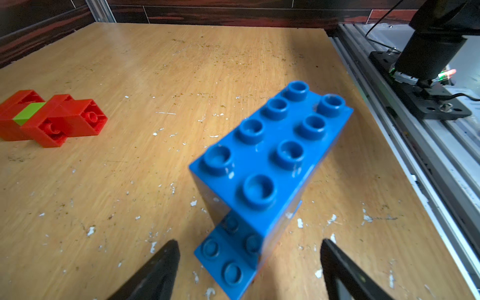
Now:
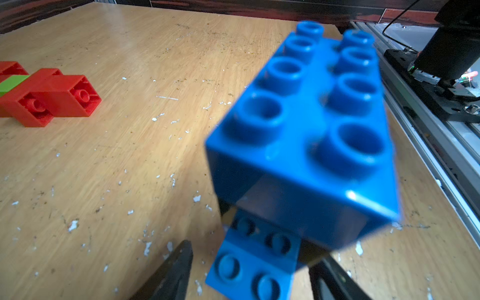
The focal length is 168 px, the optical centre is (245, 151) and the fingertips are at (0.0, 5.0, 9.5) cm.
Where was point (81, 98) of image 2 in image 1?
[90, 119]
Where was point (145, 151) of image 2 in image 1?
[148, 164]
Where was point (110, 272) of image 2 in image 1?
[123, 267]
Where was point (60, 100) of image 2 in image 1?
[73, 122]
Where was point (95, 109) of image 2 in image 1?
[103, 128]
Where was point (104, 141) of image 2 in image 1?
[112, 156]
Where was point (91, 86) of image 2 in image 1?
[98, 108]
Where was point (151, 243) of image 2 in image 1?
[155, 242]
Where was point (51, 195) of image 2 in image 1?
[71, 206]
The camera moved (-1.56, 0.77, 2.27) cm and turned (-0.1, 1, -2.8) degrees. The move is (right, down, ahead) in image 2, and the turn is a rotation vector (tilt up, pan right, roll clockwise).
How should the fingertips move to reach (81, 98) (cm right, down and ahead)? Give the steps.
Same point in image 1: (90, 119)
Lens distortion: small
With the camera's turn undone = (90, 119) rotated by (0.1, -1, 2.8) degrees = (86, 110)
Parallax in y = 110 - 98 = 12 px
Pixels from centre = 110 - 151 = -41 px
Depth = (focal length · move down - pixels from centre · move ahead) / parallax = (168 · 0.77 - (-41) · 2.27) / 12 = (129.36 - (-93.07)) / 12 = 222.43 / 12 = 18.5 cm
Right of the camera ≈ -18.1 cm
Down from the camera ≈ -5.5 cm
Offset = (right, down, depth) - fingertips = (-18.1, -5.5, 18.5) - (0.0, 5.0, 9.5) = (-18.1, -10.5, 9.0) cm
Is that point where the fingertips would close? no
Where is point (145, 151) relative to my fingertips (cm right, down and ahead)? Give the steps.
Same point in image 1: (148, 164)
Lens distortion: small
With the camera's turn undone = (148, 164) rotated by (0.1, -1, 2.8) degrees = (144, 159)
Parallax in y = 159 - 151 = 8 px, too small to triangulate
Estimated depth ≈ 17.1 cm
Right of the camera = (x - centre x) · depth / focal length = (145 - 245) · 17.1 / 168 = -10.2 cm
Down from the camera = (y - centre y) · depth / focal length = (151 - 151) · 17.1 / 168 = 0.0 cm
Offset = (right, down, depth) - fingertips = (-10.2, 0.0, 17.1) - (0.0, 5.0, 9.5) = (-10.2, -5.0, 7.6) cm
Is that point where the fingertips would close? no
